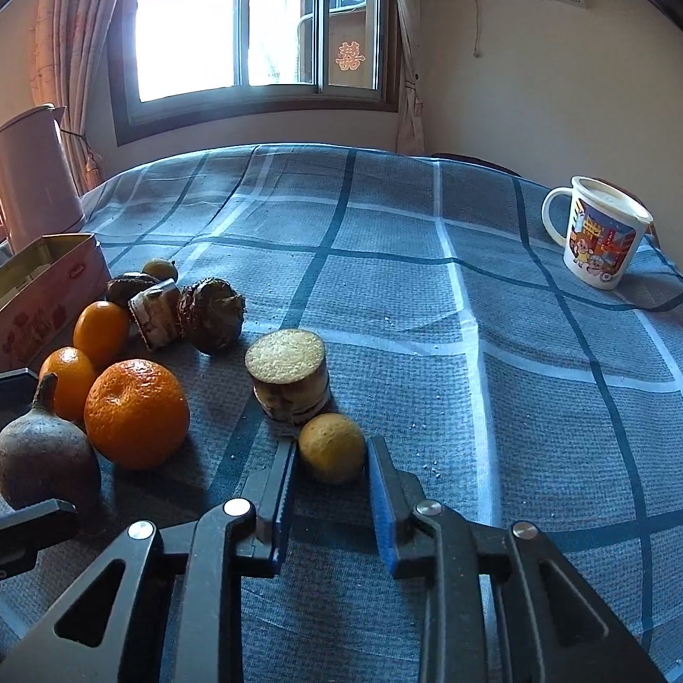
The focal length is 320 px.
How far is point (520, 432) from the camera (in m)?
0.130
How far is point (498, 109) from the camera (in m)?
1.454
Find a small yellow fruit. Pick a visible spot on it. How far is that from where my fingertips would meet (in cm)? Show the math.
Where the fingertips would meet: pixel (331, 450), depth ~ 12.9 cm
Small yellow fruit: pixel (331, 454), depth ~ 10.7 cm
Forward = object depth - fingertip depth = 10.7 - 12.9 = -2.2 cm
Right of the fingertips ~ 0.0 cm
Down from the fingertips ~ -0.5 cm
Total distance = sqrt(forward**2 + right**2 + down**2) = sqrt((-2.2)**2 + 0.0**2 + (-0.5)**2) = 2.3 cm
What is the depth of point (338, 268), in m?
0.231
